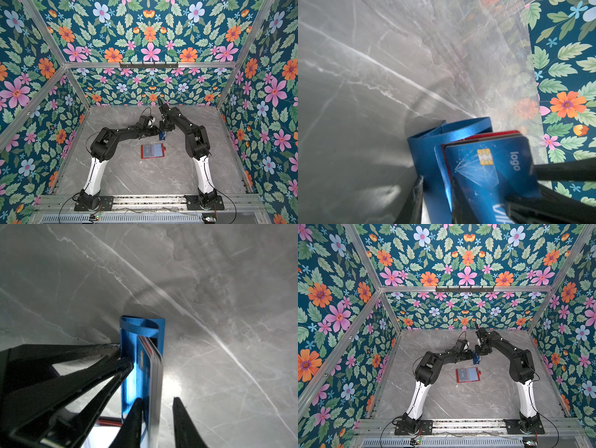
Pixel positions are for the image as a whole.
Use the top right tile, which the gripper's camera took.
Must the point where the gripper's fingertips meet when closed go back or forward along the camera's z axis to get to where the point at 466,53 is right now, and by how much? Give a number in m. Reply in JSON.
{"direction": "forward", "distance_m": 0.048}

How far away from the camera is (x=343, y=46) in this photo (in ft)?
0.204

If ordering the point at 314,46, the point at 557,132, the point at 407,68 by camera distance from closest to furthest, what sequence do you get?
the point at 314,46 < the point at 407,68 < the point at 557,132

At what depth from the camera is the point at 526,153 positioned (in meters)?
0.075

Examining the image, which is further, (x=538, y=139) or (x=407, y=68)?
(x=538, y=139)

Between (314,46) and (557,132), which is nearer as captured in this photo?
(314,46)

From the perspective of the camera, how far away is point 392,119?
0.255ft

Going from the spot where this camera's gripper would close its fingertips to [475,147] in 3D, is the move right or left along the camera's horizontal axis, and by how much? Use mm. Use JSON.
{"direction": "right", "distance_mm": 24}

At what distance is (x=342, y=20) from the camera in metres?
0.063

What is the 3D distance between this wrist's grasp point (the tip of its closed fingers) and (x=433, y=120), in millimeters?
45

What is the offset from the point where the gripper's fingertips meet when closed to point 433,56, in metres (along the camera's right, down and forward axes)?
(-0.005, -0.095, 0.012)

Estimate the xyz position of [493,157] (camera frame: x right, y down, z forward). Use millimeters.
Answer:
(27, 25, 75)

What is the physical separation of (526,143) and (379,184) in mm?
87

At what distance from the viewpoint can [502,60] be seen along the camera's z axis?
0.226m

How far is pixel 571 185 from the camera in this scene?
19.38 inches

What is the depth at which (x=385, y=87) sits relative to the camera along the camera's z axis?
7.6cm

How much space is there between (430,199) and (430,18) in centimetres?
13.4

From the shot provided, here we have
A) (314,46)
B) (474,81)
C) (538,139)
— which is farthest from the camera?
(538,139)

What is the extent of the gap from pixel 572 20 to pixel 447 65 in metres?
0.520

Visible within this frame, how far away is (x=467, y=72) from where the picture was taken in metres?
0.141

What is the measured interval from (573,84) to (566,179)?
1.647 feet

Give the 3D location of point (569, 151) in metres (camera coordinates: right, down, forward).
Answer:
(0.445, 0.136, 0.487)

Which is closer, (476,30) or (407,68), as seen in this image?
(407,68)

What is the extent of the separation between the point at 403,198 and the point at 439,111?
6.3cm

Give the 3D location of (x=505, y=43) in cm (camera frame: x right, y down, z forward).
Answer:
(10.8, -12.0, 24.3)

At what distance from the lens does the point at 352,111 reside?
0.208 feet

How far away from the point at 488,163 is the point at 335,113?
0.086 metres
